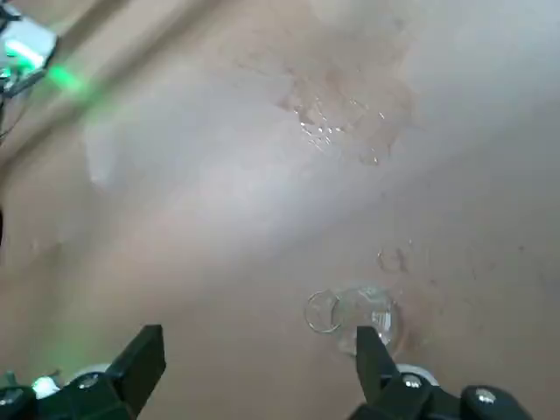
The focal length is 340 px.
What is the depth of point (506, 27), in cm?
44.8
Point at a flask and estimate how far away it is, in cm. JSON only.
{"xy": [358, 315], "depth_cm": 41.3}
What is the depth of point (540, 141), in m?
0.388
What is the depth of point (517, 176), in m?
0.387
